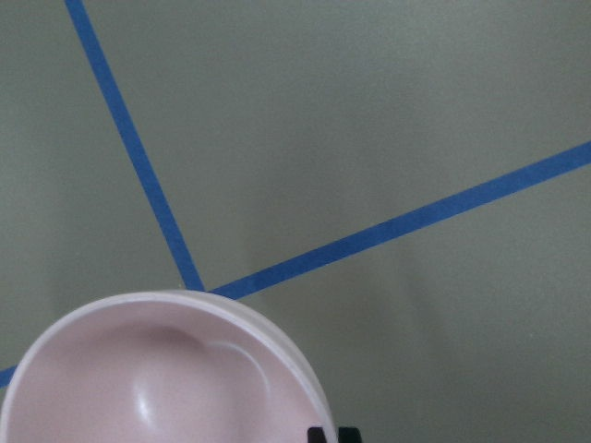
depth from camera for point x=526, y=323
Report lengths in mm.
Approximately 220mm.
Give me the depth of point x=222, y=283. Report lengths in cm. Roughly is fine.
Somewhere near 25cm.
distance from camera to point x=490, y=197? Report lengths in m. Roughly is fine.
It's about 0.22m away.
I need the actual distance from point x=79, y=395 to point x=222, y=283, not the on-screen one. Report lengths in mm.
Straight line: 89mm.
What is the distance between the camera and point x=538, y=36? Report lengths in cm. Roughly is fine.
The depth is 21cm.
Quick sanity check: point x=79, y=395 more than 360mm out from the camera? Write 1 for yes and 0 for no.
0
